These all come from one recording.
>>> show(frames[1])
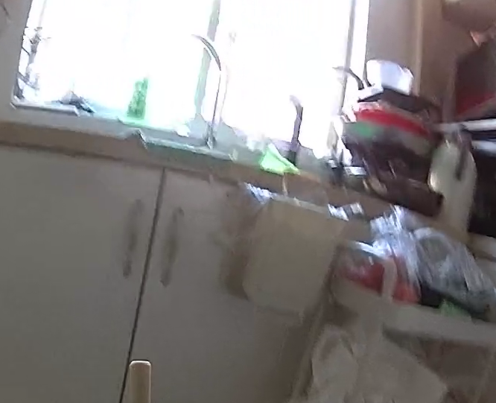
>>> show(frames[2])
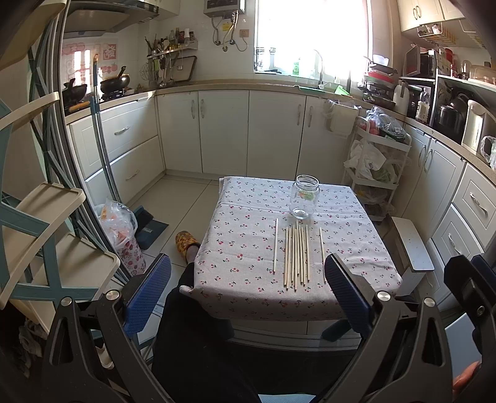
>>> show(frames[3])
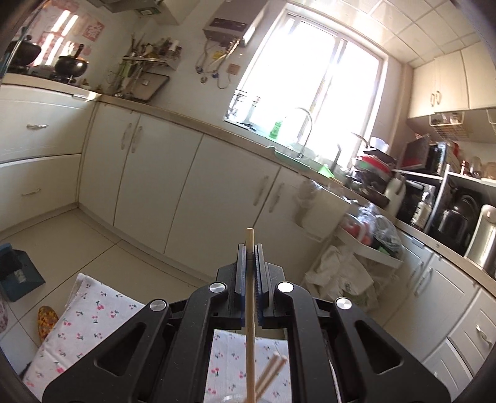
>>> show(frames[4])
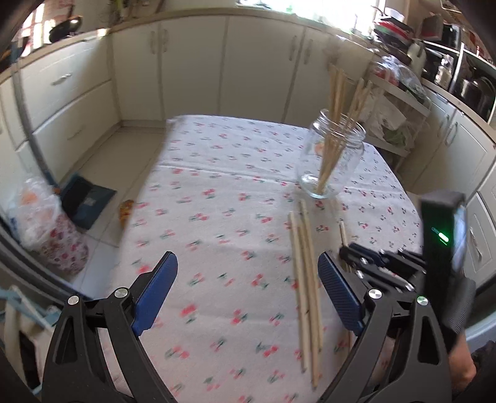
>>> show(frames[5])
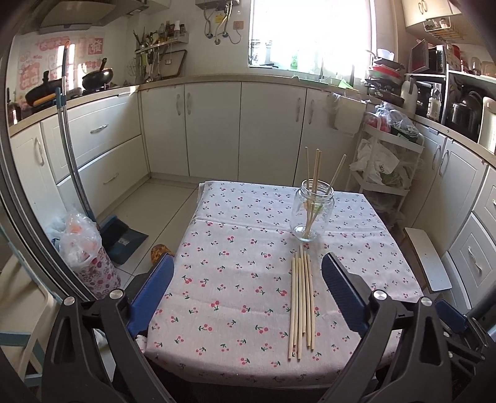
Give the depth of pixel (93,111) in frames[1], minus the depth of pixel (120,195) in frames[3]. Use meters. 0.48
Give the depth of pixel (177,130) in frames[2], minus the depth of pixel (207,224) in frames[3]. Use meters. 0.47
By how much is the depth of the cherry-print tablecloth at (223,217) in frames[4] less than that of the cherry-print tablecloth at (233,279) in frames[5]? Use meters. 0.08
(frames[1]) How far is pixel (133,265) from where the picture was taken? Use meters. 0.83
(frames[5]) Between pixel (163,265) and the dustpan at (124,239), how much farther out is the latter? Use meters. 0.75
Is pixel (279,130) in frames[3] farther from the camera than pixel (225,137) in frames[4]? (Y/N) Y
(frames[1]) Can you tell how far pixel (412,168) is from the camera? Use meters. 1.24
